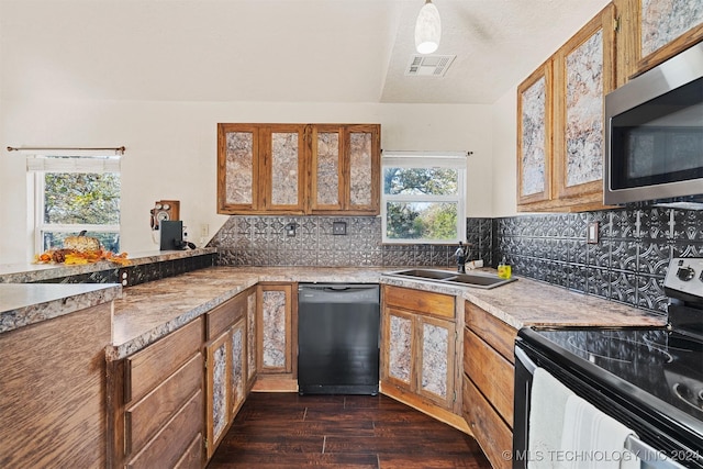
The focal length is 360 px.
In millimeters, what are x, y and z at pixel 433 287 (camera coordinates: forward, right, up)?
(2258, 512, -330)

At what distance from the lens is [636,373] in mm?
866

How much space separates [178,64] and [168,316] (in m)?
2.44

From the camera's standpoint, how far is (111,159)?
3.32 m

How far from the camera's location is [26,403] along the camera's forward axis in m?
0.73

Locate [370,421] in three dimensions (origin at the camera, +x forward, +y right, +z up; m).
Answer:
(2.26, 0.12, -1.17)

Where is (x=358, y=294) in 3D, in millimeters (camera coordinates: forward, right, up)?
(2562, 51, -429)

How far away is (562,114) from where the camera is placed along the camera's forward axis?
1629 millimetres

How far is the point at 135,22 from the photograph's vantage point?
104 inches

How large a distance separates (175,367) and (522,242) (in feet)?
7.68

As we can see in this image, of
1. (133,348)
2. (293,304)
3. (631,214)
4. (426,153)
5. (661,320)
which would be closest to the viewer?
(133,348)

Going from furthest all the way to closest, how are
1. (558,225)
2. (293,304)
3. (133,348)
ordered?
1. (293,304)
2. (558,225)
3. (133,348)

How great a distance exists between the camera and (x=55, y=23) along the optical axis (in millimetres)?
2676

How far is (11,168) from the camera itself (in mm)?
3289

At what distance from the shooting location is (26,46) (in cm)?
285

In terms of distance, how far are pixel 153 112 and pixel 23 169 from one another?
4.24 ft

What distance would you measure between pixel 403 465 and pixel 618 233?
1.55 meters

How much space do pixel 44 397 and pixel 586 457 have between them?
121 cm

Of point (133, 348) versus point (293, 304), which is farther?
point (293, 304)

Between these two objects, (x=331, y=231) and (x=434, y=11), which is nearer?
(x=434, y=11)

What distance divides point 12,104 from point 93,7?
4.86 feet

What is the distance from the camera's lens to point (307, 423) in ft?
7.29

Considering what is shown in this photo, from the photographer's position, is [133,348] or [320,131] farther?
[320,131]
